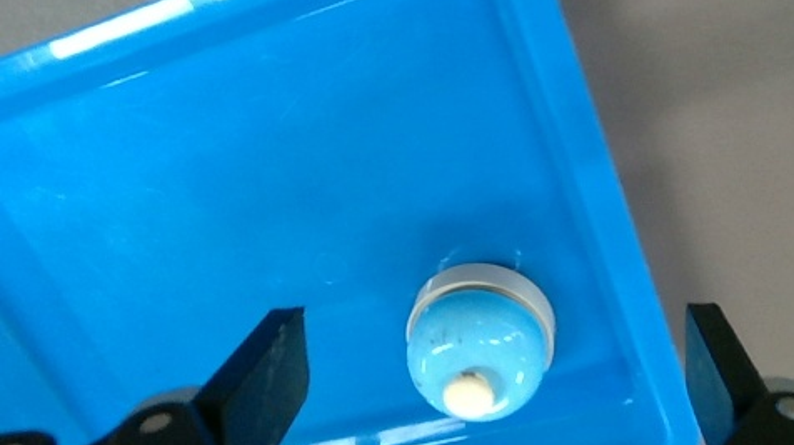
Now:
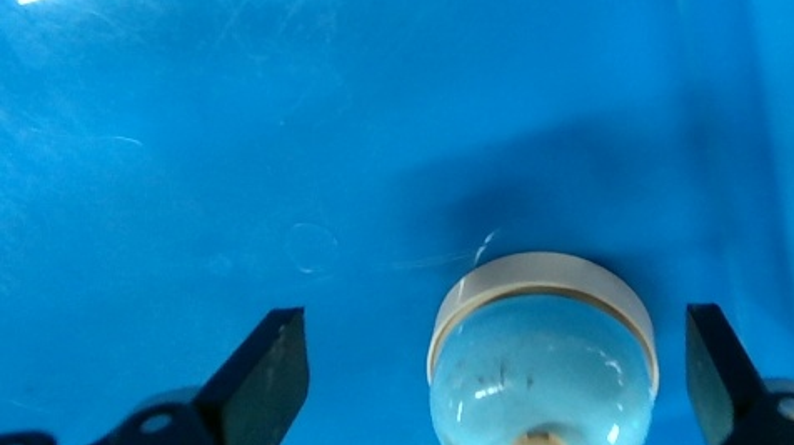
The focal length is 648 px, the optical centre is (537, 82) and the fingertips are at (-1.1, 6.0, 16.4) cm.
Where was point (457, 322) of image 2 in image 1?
[424, 308]
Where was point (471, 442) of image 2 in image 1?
[430, 381]
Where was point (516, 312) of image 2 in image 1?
[456, 300]
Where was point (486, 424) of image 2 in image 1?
[438, 369]
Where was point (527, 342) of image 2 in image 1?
[463, 318]
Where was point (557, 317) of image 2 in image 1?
[482, 303]
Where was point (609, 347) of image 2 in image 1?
[515, 321]
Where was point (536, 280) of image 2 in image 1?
[470, 281]
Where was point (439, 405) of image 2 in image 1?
[412, 361]
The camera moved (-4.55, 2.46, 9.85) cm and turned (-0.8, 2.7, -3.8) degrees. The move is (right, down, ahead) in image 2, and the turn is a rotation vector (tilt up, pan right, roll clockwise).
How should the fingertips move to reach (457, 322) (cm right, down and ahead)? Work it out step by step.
Match in image 1: (424, 308)
Lens distortion: small
Corrected for the turn = (424, 308) rotated by (0.8, -2.7, 3.8) degrees = (378, 291)
Shift in x = 378 − 457 = -79 px
Pixels from centre = 378 − 537 = -159 px
Depth = (focal length × move right − pixels from centre × move ahead) ÷ shift = (648 × (-4.55) − (-159) × 9.85) ÷ (-79) = (-2948.4 − (-1566.15)) ÷ (-79) = -1382.25 ÷ (-79) = 17.5 cm
Right of the camera = (x − centre x) × depth ÷ focal length = (457 − 537) × 17.5 ÷ 648 = -2.2 cm
Down from the camera = (y − centre y) × depth ÷ focal length = (322 − 82) × 17.5 ÷ 648 = 6.5 cm
From the fingertips = (right, down, depth) − fingertips = (-2.2, 6.5, 17.5) − (-1.1, 6.0, 16.4) = (-1.1, 0.5, 1.1) cm
Is that point where the fingertips would close? maybe
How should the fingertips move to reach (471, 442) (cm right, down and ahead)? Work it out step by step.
Match in image 1: (430, 381)
Lens distortion: small
Corrected for the turn = (430, 381) rotated by (0.8, -2.7, 3.8) degrees = (380, 364)
Shift in x = 380 − 471 = -91 px
Pixels from centre = 380 − 537 = -157 px
Depth = (focal length × move right − pixels from centre × move ahead) ÷ shift = (648 × (-4.55) − (-157) × 9.85) ÷ (-91) = (-2948.4 − (-1546.45)) ÷ (-91) = -1401.95 ÷ (-91) = 15.4 cm
Right of the camera = (x − centre x) × depth ÷ focal length = (471 − 537) × 15.4 ÷ 648 = -1.6 cm
Down from the camera = (y − centre y) × depth ÷ focal length = (442 − 82) × 15.4 ÷ 648 = 8.6 cm
From the fingertips = (right, down, depth) − fingertips = (-1.6, 8.6, 15.4) − (-1.1, 6.0, 16.4) = (-0.5, 2.6, -1.0) cm
Is that point where the fingertips would close? no
